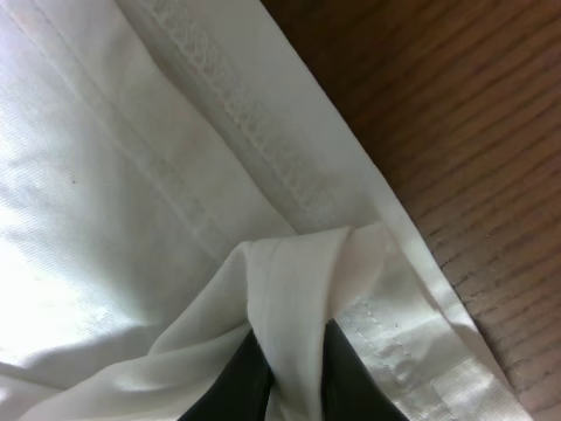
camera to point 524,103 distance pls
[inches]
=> 3.1
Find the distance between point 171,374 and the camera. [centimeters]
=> 10.0
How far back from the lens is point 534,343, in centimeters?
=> 9.6
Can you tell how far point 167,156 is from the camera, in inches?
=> 3.4
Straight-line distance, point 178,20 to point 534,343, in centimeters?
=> 11.6
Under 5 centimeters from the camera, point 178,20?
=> nope
